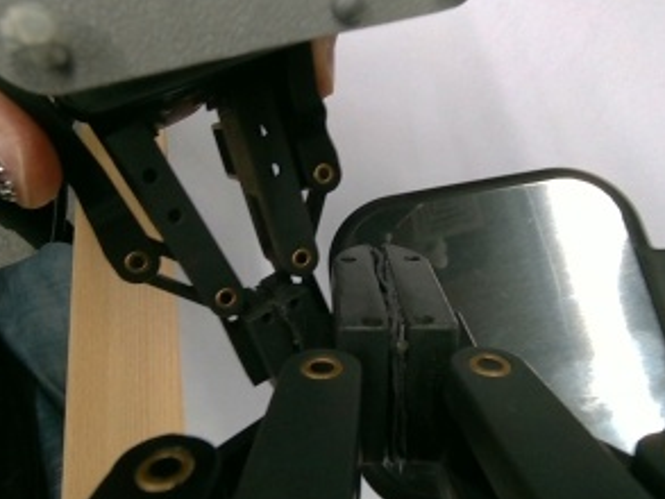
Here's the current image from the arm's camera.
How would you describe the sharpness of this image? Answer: Somewhat soft and slightly grainy.
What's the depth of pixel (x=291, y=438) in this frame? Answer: Approx. 3 inches
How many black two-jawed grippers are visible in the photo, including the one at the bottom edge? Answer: Two black grippers are visible.
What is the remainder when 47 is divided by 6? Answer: The remainder is 5.
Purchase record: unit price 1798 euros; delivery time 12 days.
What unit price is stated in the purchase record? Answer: The stated unit price is 1798 euros.
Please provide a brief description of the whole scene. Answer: Two black mechanical grippers with brass-coloured rings at their joints meet near the centre of the view, above a white surface. A shiny, reflective panel with a rounded black rim lies to the right, and a strip of light wood runs down the left side. Part of a person's hand and some blue fabric can be seen at the left edge.
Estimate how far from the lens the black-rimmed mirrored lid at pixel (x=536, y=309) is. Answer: Approx. 5 inches
